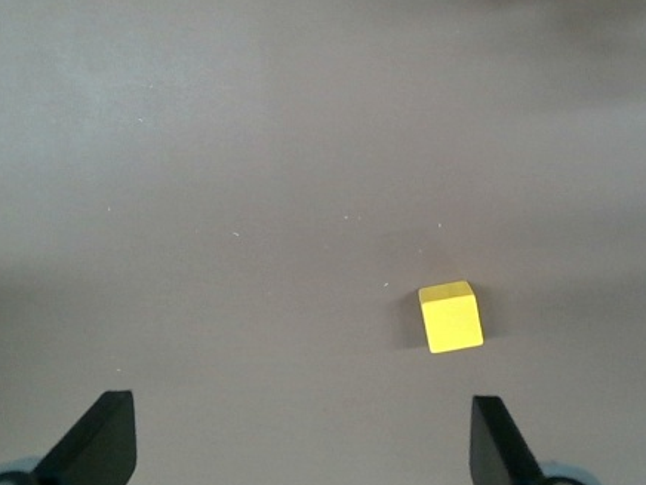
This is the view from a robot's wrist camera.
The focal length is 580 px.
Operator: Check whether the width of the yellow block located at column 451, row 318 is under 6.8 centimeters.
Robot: Yes
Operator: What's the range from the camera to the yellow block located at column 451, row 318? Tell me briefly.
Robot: Approximately 52.0 centimeters.
